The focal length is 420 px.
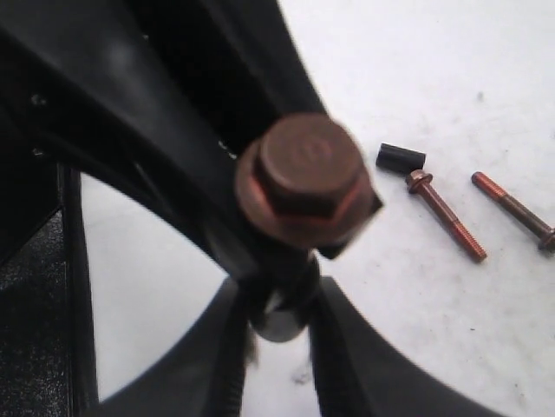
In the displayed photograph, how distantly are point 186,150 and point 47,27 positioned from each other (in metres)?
0.03

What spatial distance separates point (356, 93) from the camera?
39.0 cm

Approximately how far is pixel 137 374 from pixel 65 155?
179mm

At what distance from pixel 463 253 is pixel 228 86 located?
9.92 inches

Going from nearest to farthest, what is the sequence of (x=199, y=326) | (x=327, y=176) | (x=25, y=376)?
1. (x=327, y=176)
2. (x=199, y=326)
3. (x=25, y=376)

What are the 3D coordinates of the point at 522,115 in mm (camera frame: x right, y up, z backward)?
(212, 64, -371)

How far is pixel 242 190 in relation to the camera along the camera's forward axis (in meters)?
0.07

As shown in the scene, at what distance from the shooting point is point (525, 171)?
331 mm

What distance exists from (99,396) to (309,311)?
0.605 feet

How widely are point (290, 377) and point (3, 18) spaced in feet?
0.72

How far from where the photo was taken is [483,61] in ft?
1.38

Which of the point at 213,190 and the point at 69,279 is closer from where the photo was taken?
the point at 213,190

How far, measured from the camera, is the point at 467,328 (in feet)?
0.84

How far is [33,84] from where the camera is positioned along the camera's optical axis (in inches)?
3.24

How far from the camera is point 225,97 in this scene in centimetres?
8.4

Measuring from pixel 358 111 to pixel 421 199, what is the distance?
4.05 inches

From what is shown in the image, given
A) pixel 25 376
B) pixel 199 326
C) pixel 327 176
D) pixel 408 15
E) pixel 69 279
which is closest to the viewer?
pixel 327 176

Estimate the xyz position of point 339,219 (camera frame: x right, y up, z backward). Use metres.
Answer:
(0.010, -0.005, -0.069)

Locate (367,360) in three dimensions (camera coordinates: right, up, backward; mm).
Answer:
(16, -30, -76)

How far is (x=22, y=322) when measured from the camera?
0.25 m

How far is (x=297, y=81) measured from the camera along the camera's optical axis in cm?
7.8

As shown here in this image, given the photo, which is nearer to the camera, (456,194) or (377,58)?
(456,194)

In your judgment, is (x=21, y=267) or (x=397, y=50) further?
(x=397, y=50)
